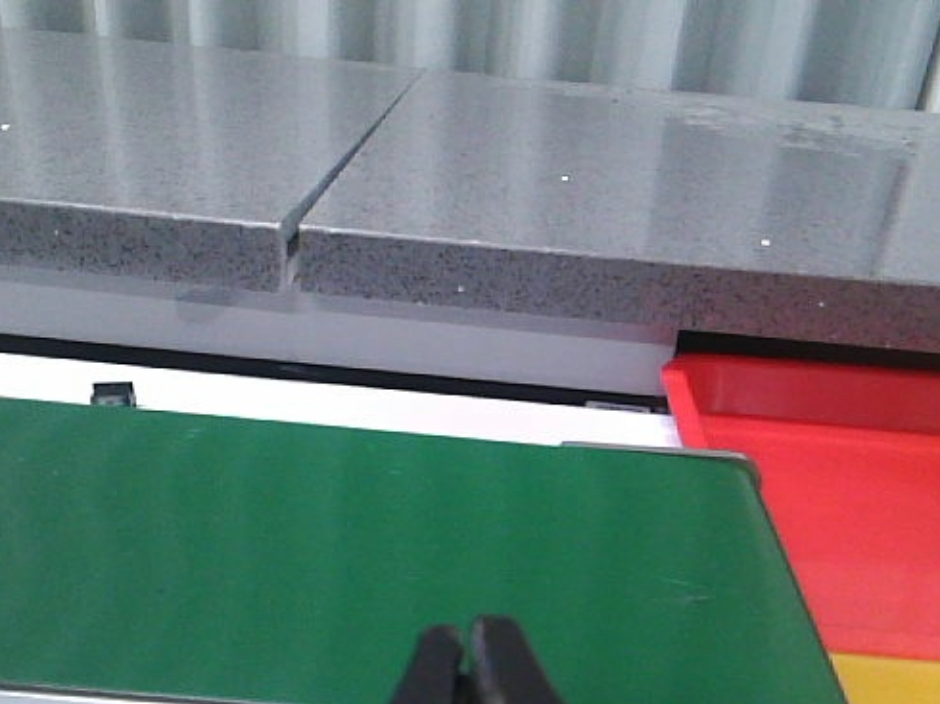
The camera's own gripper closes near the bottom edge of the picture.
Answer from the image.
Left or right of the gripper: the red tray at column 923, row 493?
right
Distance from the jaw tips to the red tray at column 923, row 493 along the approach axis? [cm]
35.9
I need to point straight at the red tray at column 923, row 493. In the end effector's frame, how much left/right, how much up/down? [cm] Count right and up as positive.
(23.4, -13.0)
